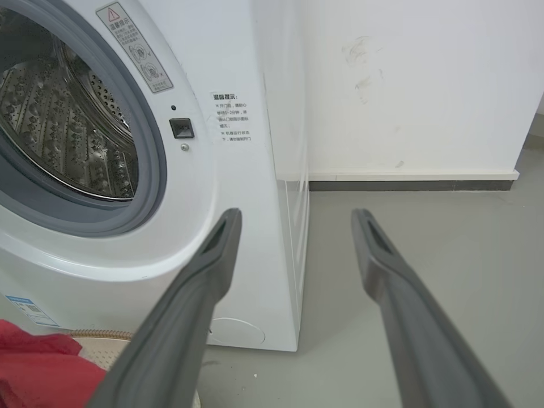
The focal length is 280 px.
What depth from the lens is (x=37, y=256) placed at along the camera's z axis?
1.604 feet

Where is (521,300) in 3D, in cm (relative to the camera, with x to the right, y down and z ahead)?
(55.6, 21.7, 57.3)

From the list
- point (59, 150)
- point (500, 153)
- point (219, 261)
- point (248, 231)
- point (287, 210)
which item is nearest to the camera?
point (219, 261)

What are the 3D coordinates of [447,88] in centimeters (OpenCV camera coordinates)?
(48.3, -32.1, 72.8)

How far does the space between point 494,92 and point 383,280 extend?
2.988ft

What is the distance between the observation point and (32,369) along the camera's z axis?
0.904 ft

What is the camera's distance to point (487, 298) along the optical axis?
1.938 ft

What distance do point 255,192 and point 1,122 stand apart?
458 millimetres

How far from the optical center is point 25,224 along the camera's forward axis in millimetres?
462

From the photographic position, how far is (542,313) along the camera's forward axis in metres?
0.539

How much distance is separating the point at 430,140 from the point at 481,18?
327 millimetres

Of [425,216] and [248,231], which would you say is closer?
[248,231]

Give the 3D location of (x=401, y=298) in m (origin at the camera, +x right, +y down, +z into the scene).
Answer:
(0.035, 0.026, 0.074)

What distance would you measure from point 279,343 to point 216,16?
524 mm

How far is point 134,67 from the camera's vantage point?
0.277m

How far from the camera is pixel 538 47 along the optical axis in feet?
2.049

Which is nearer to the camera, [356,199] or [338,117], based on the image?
[338,117]

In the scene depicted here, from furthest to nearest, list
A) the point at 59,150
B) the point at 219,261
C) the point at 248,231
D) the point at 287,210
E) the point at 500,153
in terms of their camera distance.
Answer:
1. the point at 500,153
2. the point at 59,150
3. the point at 287,210
4. the point at 248,231
5. the point at 219,261

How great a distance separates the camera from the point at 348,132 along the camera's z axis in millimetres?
863

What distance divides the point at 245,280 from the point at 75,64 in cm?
66.8

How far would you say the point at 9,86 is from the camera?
51.4 cm

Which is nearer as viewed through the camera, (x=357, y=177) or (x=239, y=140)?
(x=239, y=140)

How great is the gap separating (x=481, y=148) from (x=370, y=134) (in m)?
0.341
